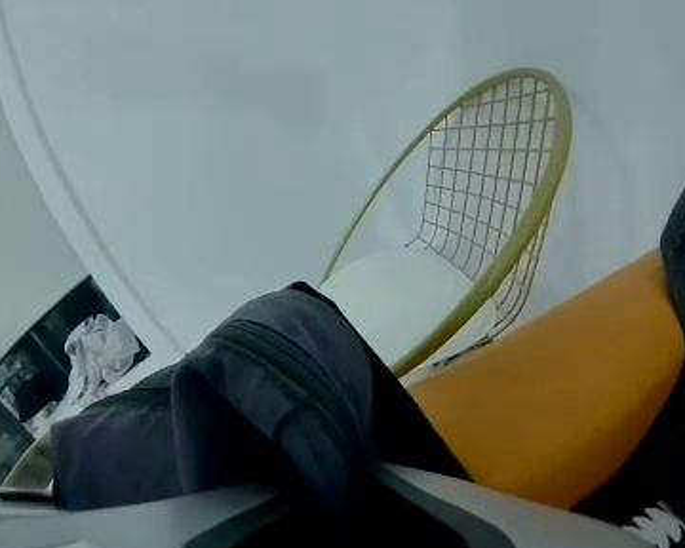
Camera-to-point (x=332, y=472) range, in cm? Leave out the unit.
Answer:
7.2
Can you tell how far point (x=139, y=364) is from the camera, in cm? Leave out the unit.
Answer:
95.1
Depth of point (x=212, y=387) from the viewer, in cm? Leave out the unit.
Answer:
7.9
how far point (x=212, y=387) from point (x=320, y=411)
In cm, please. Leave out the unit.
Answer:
3.4
